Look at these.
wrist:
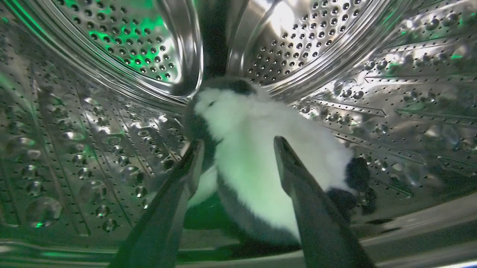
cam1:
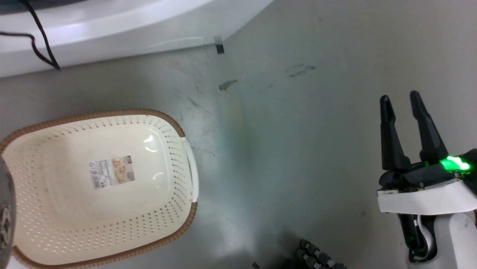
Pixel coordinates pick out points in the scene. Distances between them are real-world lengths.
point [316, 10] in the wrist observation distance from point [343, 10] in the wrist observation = 40 mm
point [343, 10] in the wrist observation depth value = 254 mm
